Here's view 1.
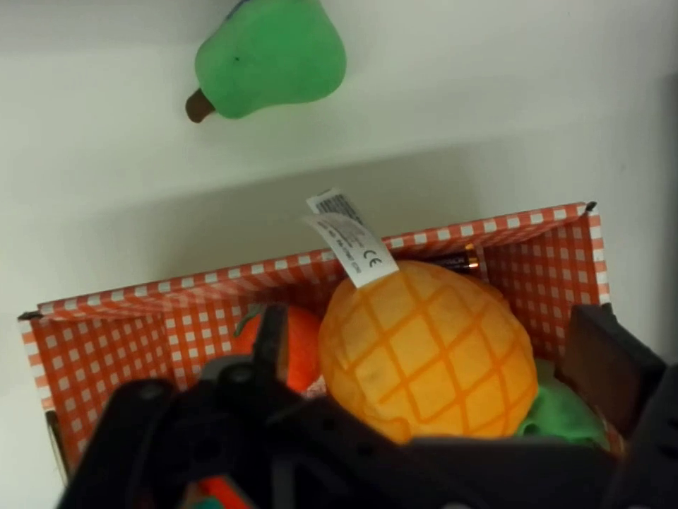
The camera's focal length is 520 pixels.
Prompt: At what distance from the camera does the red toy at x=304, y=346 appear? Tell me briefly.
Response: The depth of the red toy at x=304, y=346 is 26.5 cm.

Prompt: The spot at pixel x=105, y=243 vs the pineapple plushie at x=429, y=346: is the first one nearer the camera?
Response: No.

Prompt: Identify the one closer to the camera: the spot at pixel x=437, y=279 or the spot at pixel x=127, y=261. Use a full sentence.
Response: Of the two, the spot at pixel x=437, y=279 and the spot at pixel x=127, y=261, the one nearest the camera is the spot at pixel x=437, y=279.

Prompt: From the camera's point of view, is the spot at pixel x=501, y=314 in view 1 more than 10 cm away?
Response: Yes.

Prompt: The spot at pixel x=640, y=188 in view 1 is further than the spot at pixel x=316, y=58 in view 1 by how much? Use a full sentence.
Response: The difference in camera distance, the spot at pixel x=640, y=188 in view 1 minus the spot at pixel x=316, y=58 in view 1, is 7.1 cm.

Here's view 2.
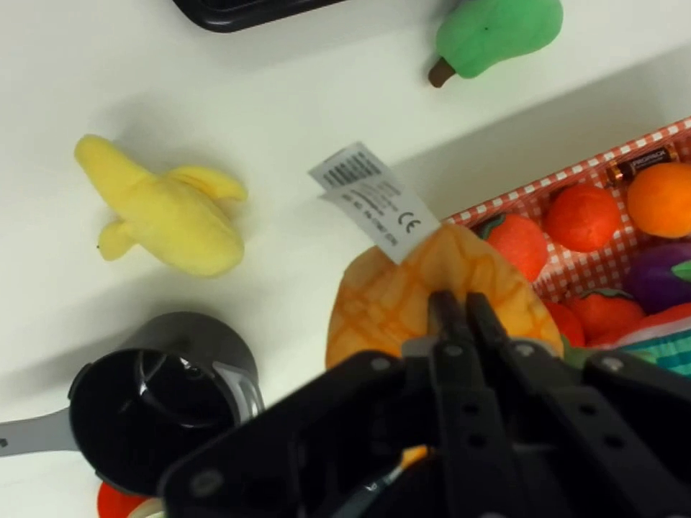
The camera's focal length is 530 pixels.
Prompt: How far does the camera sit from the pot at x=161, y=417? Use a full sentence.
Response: The pot at x=161, y=417 has a depth from the camera of 43.6 cm.

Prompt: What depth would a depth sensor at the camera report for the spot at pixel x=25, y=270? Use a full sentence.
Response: From where the picture was taken, the spot at pixel x=25, y=270 is about 41.6 cm away.

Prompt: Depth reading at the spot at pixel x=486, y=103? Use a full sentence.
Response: The range from the camera to the spot at pixel x=486, y=103 is 40.7 cm.

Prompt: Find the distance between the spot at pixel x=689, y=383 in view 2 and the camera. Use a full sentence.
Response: The spot at pixel x=689, y=383 in view 2 appears at a camera distance of 11.2 cm.

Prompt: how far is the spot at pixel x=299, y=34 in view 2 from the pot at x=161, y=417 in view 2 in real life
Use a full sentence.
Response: In the real scene, the pot at x=161, y=417 in view 2 and the spot at pixel x=299, y=34 in view 2 are separated by 32.2 cm, point to point.

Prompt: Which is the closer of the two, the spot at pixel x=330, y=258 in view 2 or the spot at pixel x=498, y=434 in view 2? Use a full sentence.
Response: Weighing the spot at pixel x=330, y=258 in view 2 against the spot at pixel x=498, y=434 in view 2 for camera distance, the nearer is the spot at pixel x=498, y=434 in view 2.

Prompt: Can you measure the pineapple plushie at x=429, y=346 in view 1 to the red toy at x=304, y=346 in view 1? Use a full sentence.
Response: As the crow flies, the pineapple plushie at x=429, y=346 in view 1 to the red toy at x=304, y=346 in view 1 is 8.5 cm.

